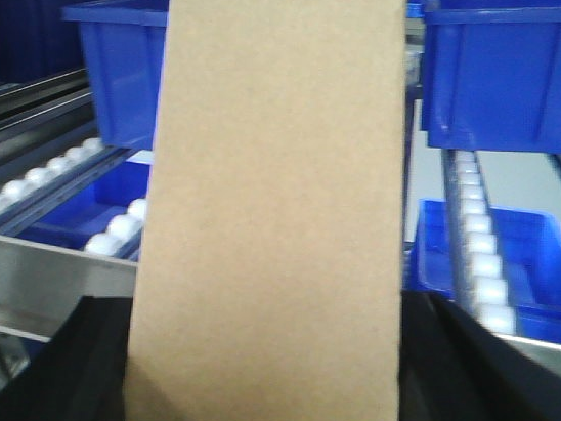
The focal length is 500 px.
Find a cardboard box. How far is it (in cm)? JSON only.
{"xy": [272, 196], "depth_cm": 9.7}
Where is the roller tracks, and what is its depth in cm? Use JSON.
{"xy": [477, 256], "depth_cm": 45.0}
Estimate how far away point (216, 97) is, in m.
0.101
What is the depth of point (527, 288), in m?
1.251
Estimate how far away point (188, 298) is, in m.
0.095
